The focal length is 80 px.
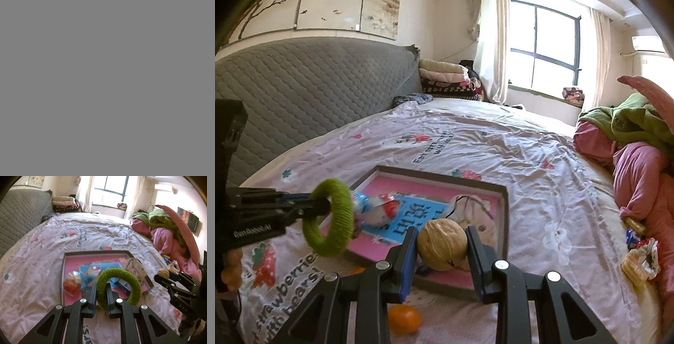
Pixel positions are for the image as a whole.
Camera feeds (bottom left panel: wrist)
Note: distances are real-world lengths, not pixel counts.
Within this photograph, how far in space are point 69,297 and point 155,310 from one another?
11.13 inches

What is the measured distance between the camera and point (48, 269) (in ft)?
0.83

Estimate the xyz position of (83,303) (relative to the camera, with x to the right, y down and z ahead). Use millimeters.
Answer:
(-19, 41, 75)

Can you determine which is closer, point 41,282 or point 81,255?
point 41,282

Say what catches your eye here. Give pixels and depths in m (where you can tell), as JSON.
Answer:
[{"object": "shallow pink-lined tray", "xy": [95, 253], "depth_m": 0.352}, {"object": "blue card", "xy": [103, 266], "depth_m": 0.321}, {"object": "fuzzy green ring", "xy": [131, 279]}]

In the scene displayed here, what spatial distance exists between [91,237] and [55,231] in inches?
11.34

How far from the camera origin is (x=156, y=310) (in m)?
0.19

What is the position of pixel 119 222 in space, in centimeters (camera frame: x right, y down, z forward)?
(24.9, -61.6, 103.8)

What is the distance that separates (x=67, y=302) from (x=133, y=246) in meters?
0.49

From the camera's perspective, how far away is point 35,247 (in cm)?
32.3

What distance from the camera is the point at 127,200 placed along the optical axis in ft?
7.39

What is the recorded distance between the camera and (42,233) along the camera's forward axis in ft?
1.44

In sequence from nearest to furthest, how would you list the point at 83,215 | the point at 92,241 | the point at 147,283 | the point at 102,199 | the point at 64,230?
the point at 147,283
the point at 92,241
the point at 64,230
the point at 83,215
the point at 102,199

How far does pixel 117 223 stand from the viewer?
0.84m

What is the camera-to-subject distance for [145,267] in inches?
14.40

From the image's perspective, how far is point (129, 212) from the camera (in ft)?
7.46

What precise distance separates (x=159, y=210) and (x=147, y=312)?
1.11 metres

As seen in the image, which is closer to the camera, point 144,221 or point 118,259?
point 118,259
